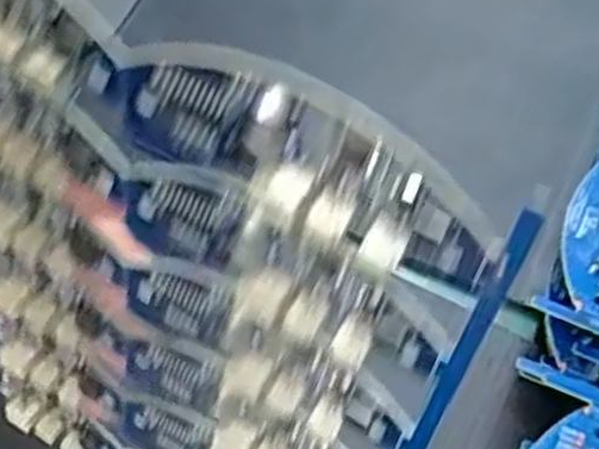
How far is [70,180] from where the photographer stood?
17.5 cm

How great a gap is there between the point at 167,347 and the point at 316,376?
4.0 centimetres

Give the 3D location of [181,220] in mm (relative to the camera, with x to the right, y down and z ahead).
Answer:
(-21, -1, 163)

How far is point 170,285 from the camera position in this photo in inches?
7.07

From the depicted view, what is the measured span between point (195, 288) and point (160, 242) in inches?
0.46

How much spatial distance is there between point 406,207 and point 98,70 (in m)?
0.06

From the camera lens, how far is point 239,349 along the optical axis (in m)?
0.18

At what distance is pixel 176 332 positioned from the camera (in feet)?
0.62

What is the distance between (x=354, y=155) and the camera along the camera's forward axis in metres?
0.13

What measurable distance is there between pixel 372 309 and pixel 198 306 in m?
0.04

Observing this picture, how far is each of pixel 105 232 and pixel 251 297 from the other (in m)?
0.04

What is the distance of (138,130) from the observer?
0.506 feet

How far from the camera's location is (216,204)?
0.15 meters

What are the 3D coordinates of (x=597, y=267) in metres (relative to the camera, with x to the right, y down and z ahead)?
(0.084, 0.012, 0.261)

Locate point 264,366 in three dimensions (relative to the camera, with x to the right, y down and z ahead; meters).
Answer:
(-0.007, 0.028, 0.178)

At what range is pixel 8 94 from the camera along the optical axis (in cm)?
16.7

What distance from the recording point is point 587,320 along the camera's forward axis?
0.25 metres
